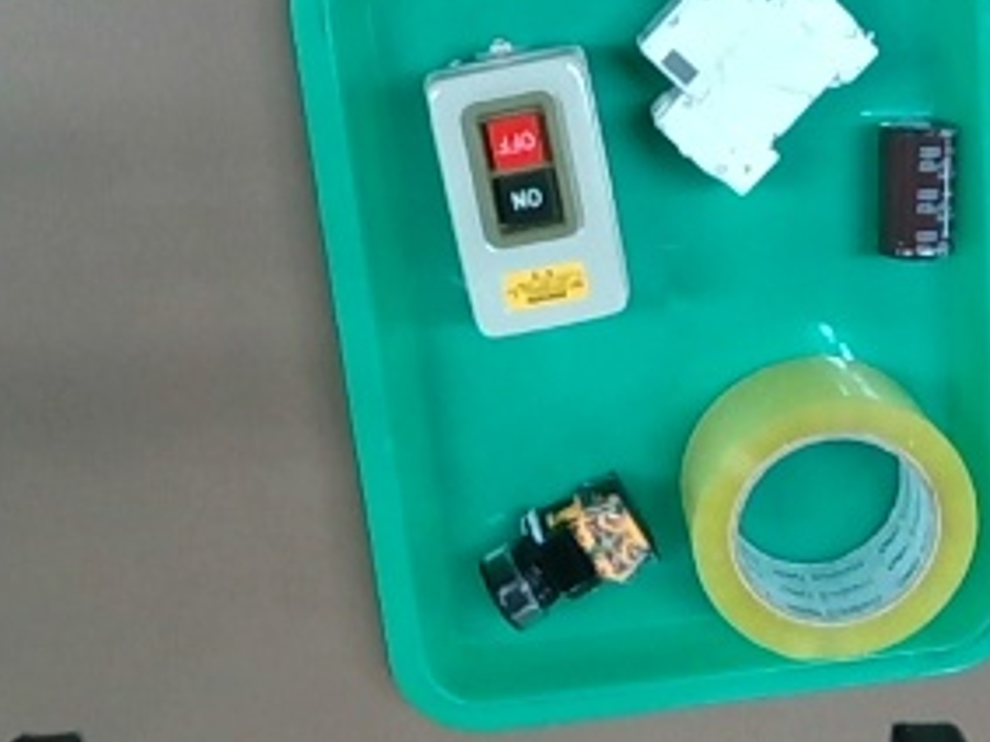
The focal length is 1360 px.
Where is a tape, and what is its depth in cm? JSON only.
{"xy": [855, 603], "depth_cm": 54.5}
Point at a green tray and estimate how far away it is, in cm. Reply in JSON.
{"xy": [474, 428], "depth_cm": 55.6}
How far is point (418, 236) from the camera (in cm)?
53.3
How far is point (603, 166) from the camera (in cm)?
48.5
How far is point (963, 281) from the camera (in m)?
0.54
